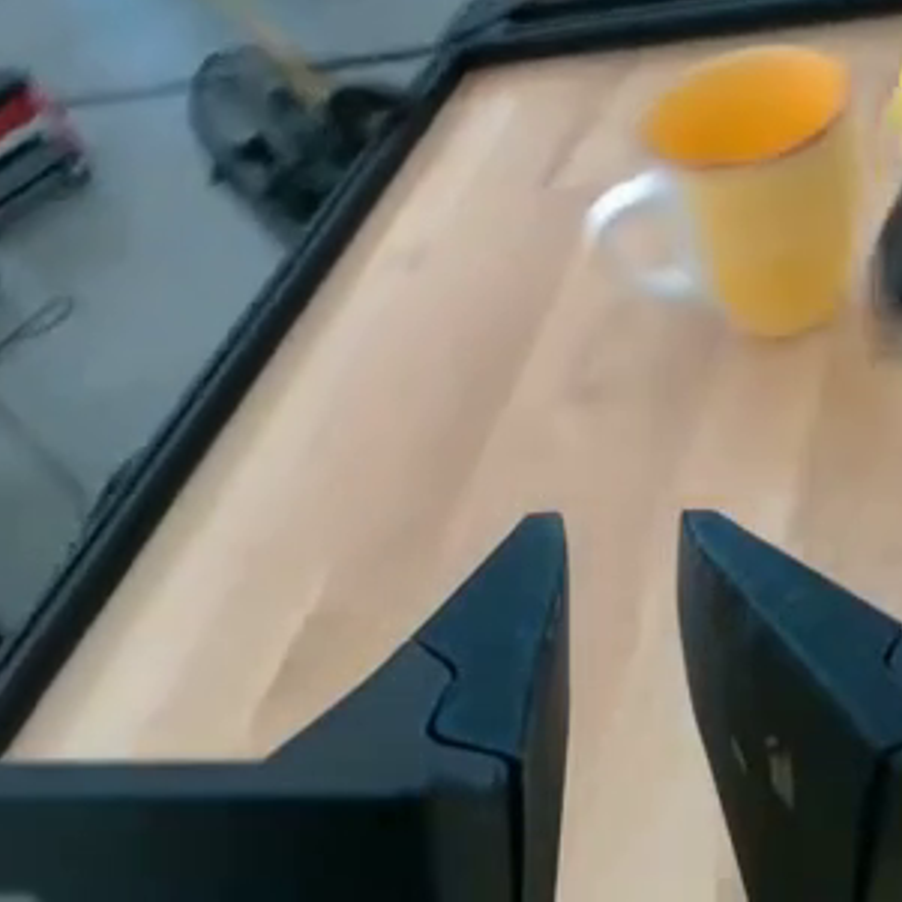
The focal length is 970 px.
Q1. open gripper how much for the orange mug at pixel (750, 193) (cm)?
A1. The orange mug at pixel (750, 193): about 8.9 centimetres.

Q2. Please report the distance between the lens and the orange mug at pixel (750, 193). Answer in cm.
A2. Estimated at 36.3 centimetres.

